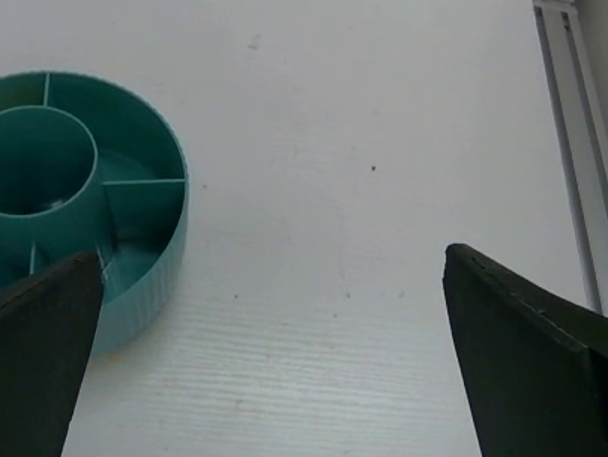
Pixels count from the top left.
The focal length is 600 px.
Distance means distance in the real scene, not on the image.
**Question:** distance between pixel (x=35, y=108) and pixel (x=433, y=137)?
**Answer:** about 306 mm

**Question:** does pixel (x=409, y=298) exceed 700 mm in distance from the camera
Yes or no?
**Answer:** no

**Question:** Pixel (x=446, y=119) to pixel (x=344, y=363), how far?
**Answer:** about 225 mm

**Question:** I'm checking: pixel (x=146, y=18) further than 770 mm from the camera? Yes or no?
**Answer:** no

